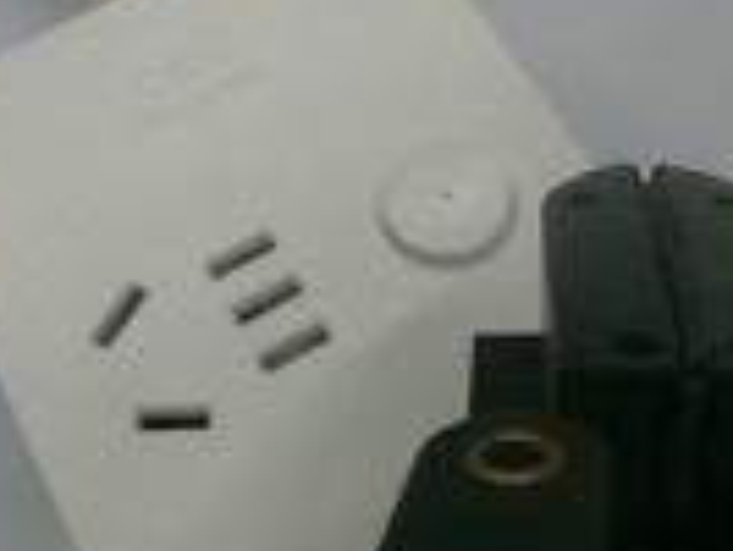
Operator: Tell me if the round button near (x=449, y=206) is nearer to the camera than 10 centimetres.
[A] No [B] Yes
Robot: A
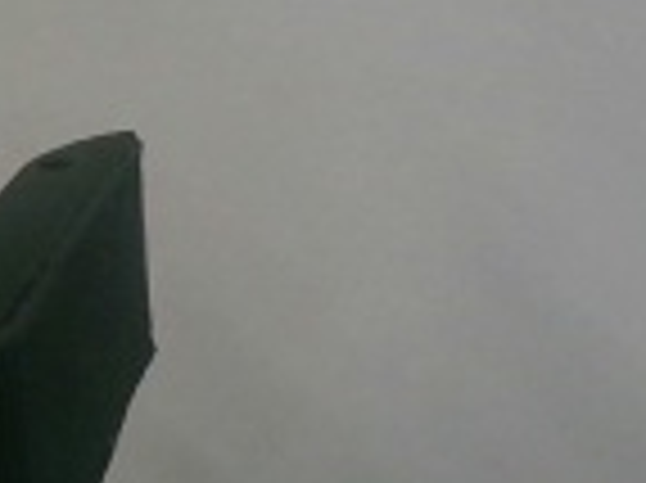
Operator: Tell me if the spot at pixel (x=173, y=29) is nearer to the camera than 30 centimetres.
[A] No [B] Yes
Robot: B
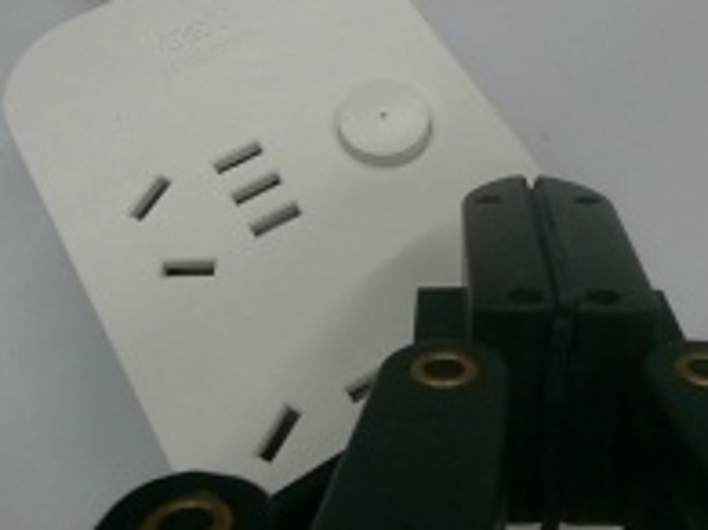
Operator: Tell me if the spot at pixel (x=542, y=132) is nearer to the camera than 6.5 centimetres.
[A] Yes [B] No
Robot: B
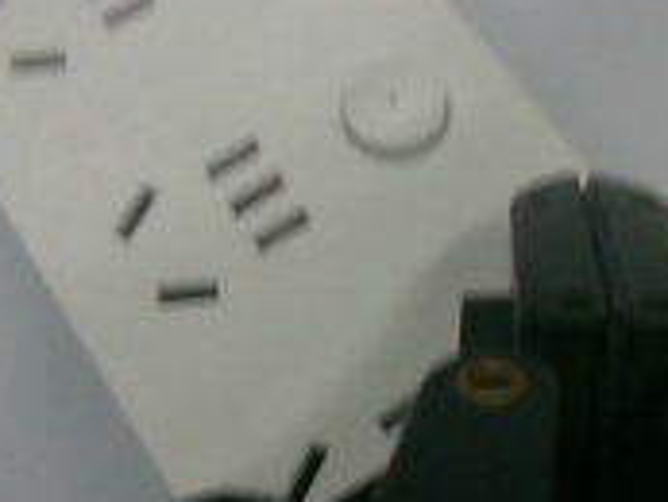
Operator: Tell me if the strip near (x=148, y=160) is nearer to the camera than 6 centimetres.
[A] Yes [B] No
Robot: B
